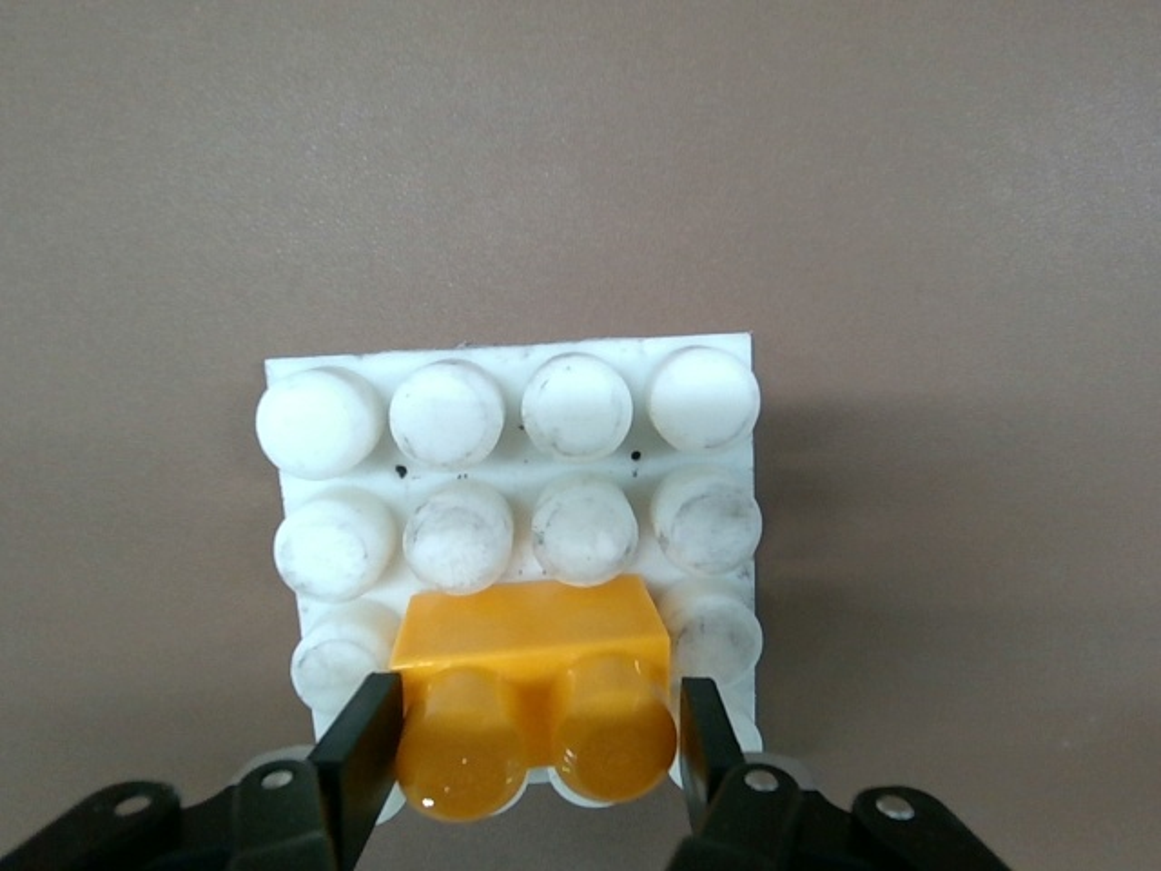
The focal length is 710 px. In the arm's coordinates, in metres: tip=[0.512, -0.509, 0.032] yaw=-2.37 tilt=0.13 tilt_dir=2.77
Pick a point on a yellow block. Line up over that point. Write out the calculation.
Yellow block: pixel (526, 645)
Where the gripper would land: (542, 709)
Gap right in the image ≈ -0.003 m
Gap up in the image ≈ 0.018 m
Image right, in the arm's axes = (cos(yaw), sin(yaw)) = (cos(-2.37), sin(-2.37)) = (-0.717, -0.697)
Image up, in the arm's axes = (-sin(yaw), cos(yaw)) = (0.697, -0.717)
Move = gap right · image right + gap up · image up = -0.003 · (-0.717, -0.697) + 0.018 · (0.697, -0.717) = (0.015, -0.011) m
Goal = tip + move = (0.512, -0.509) + (0.015, -0.011) = (0.527, -0.520) m
Distance to move = √(0.015² + (-0.011)²) = 0.019 m
Lined up before moving (within 0.02 m)? 0.019 < 0.02, so yes
